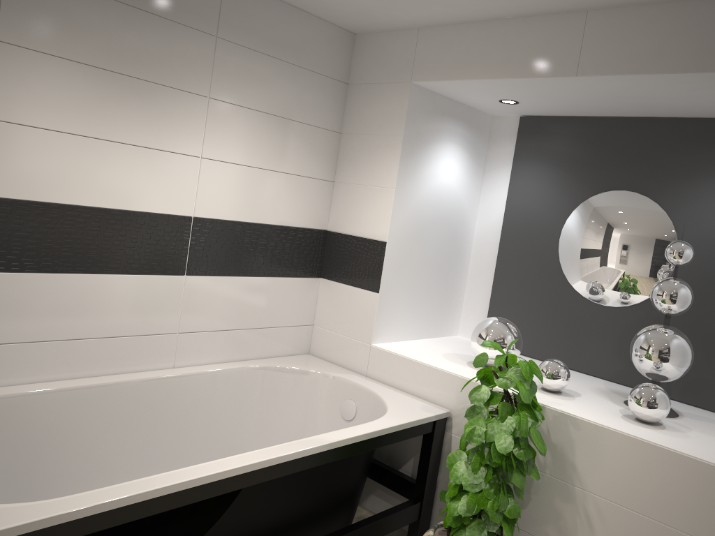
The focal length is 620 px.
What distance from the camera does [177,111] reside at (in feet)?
9.07

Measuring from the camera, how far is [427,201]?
348 centimetres

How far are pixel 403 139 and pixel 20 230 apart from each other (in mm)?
1835

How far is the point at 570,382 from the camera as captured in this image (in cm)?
311

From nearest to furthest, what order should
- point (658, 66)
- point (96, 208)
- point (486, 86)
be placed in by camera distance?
point (658, 66), point (96, 208), point (486, 86)

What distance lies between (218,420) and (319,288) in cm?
94

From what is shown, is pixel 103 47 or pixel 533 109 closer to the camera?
pixel 103 47

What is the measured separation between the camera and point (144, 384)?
9.03ft

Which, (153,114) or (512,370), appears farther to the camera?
(153,114)

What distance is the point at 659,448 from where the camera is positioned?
7.65 ft

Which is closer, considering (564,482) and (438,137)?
(564,482)

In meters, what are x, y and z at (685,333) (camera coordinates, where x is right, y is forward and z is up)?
(1.61, 3.04, -0.42)

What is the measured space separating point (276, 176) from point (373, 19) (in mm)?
952

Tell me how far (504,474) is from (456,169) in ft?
5.90

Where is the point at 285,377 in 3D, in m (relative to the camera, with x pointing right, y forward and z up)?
(-0.38, 3.28, -0.69)

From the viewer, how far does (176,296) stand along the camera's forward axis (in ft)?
9.54

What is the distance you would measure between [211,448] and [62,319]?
985 mm

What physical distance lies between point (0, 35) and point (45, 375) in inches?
51.9

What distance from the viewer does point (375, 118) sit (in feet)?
11.0

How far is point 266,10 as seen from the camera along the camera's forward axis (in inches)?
119

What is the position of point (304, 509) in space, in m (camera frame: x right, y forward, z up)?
(-0.21, 2.45, -1.04)

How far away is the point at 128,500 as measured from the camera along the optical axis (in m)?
1.73

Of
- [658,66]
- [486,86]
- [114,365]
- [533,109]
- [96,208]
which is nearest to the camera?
[658,66]
